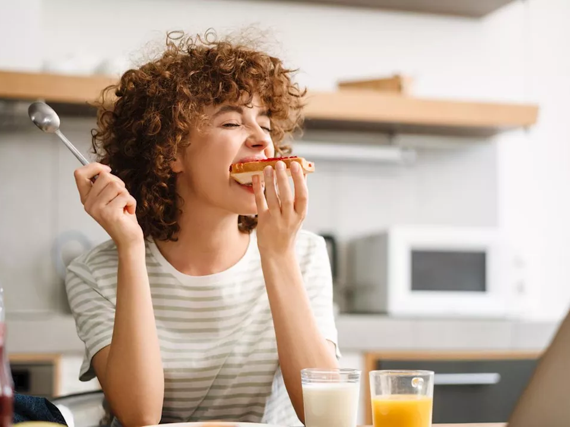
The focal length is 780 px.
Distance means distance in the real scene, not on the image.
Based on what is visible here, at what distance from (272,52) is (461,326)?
1.80 metres

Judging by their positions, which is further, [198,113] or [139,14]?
[139,14]

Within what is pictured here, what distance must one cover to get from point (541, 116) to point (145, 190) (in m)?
3.00

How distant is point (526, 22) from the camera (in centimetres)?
416

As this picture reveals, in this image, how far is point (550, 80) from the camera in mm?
4156

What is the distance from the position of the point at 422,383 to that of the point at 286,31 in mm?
3043

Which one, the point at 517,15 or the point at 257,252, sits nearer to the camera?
the point at 257,252

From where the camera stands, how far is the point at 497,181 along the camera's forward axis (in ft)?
13.2

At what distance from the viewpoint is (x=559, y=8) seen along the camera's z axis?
13.7 ft

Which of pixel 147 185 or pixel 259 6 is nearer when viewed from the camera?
pixel 147 185

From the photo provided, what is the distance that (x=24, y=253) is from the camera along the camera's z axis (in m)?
3.36

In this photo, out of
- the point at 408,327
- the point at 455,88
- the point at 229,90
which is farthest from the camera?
the point at 455,88

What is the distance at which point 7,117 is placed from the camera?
10.3 feet

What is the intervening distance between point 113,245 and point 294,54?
2375 millimetres

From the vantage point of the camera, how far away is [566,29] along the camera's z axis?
419cm

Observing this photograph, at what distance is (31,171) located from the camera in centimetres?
338

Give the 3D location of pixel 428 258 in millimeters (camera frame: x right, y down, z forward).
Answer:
(631, 196, 3422)

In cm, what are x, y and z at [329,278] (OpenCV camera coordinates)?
(9, 14, 167)

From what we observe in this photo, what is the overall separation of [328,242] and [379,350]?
2.19 ft

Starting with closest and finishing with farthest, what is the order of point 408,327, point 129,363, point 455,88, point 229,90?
point 129,363 < point 229,90 < point 408,327 < point 455,88

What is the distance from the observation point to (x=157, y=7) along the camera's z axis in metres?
3.64

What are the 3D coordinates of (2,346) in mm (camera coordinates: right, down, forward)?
(-249, 117, 679)

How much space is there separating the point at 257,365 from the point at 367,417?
5.38 feet
